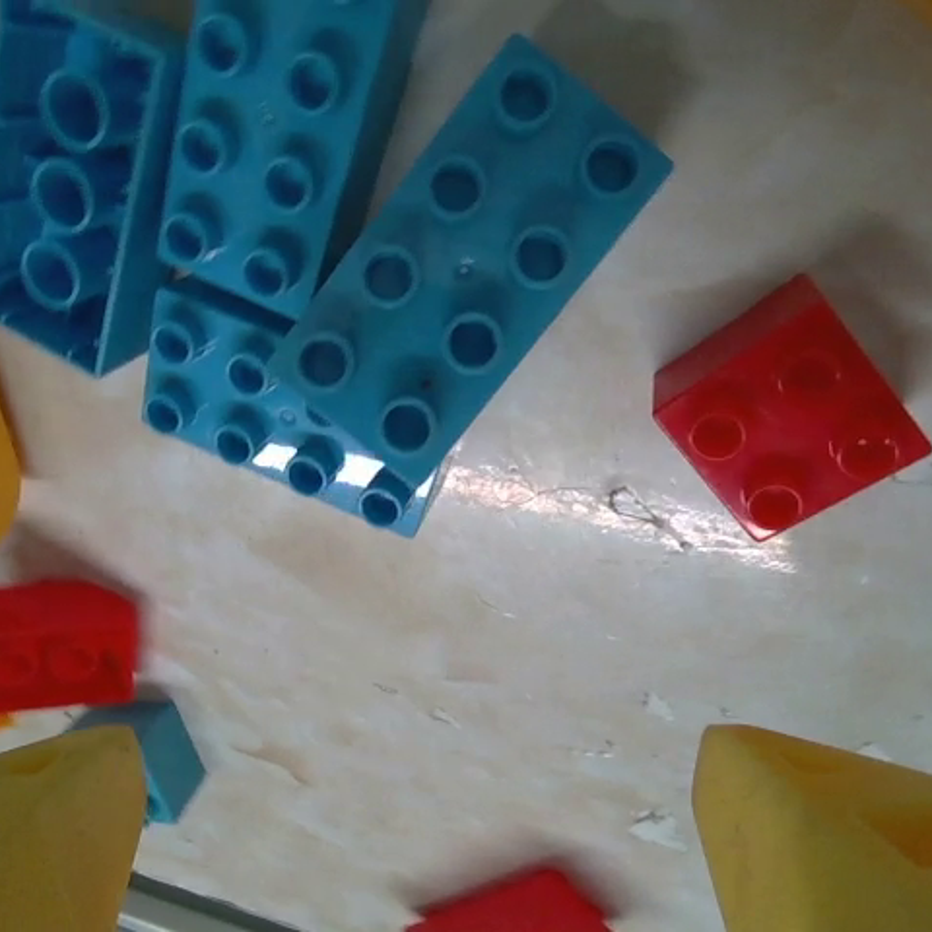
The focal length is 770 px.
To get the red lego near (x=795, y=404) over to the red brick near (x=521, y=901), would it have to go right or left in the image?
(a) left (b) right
a
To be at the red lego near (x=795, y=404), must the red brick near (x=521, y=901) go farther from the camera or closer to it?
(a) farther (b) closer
b
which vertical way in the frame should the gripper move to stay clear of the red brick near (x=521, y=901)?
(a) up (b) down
a
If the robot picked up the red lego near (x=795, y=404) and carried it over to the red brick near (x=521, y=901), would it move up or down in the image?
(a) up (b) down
b
